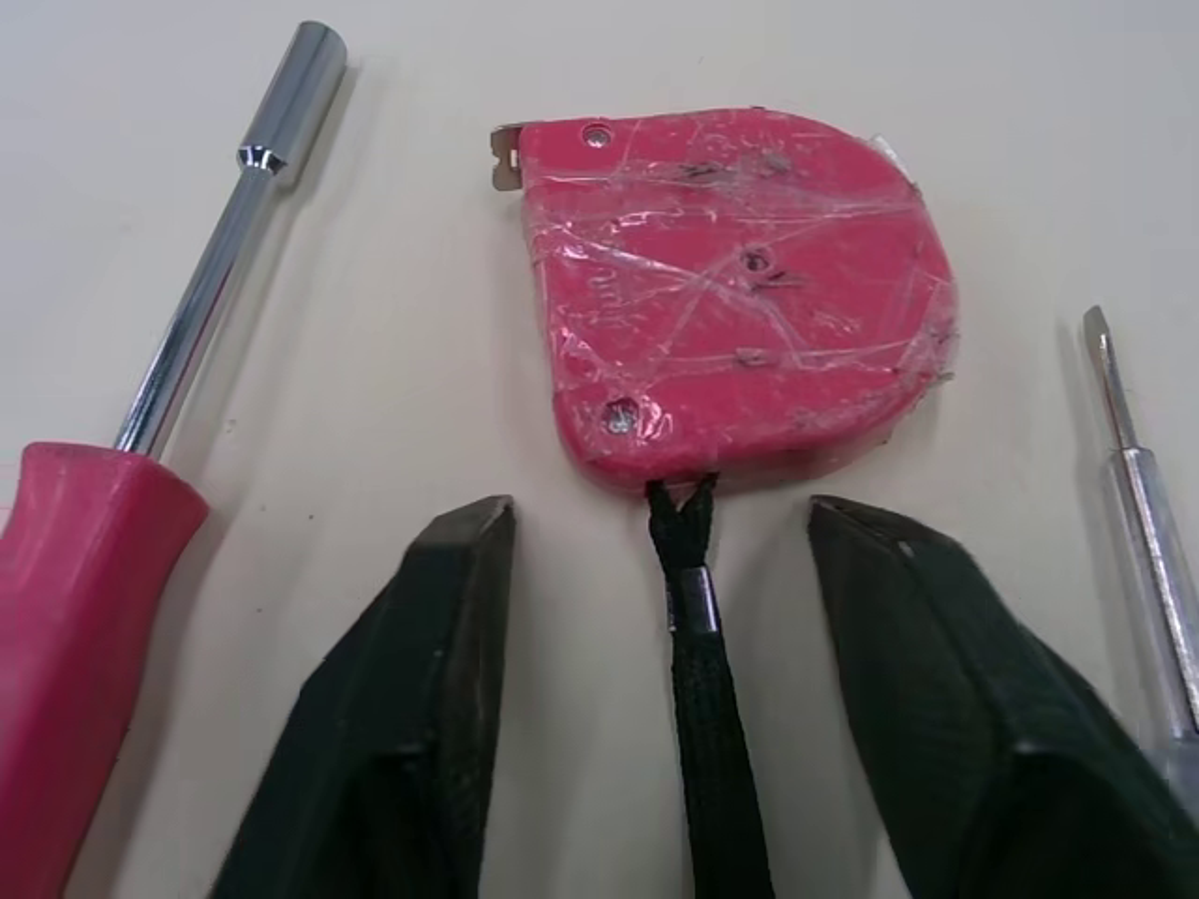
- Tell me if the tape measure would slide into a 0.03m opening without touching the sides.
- no
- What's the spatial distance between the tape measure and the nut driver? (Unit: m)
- 0.081m
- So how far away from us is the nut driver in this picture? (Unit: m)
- 0.109m
